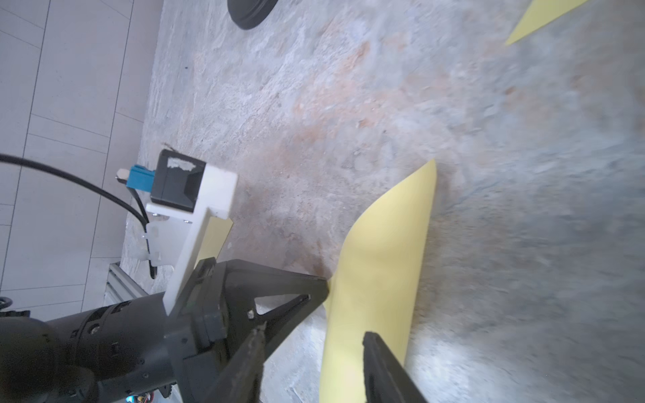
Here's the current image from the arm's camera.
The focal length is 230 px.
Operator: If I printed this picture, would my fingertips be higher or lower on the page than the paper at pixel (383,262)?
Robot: Lower.
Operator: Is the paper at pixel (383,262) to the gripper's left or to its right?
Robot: Right.
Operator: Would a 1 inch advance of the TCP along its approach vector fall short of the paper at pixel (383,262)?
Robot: Yep.
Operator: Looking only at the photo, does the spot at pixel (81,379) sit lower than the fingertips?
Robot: Yep.
